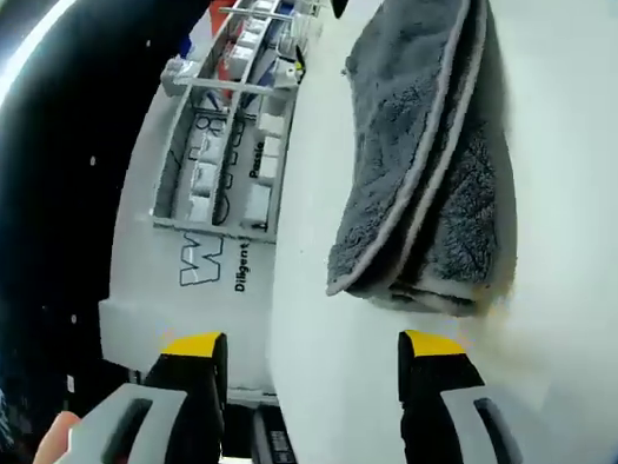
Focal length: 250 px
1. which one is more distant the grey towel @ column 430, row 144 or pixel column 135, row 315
pixel column 135, row 315
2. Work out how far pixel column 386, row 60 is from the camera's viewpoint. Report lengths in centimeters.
14 centimeters
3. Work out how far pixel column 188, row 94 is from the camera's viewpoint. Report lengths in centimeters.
216 centimeters
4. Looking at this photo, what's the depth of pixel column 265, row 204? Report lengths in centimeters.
248 centimeters
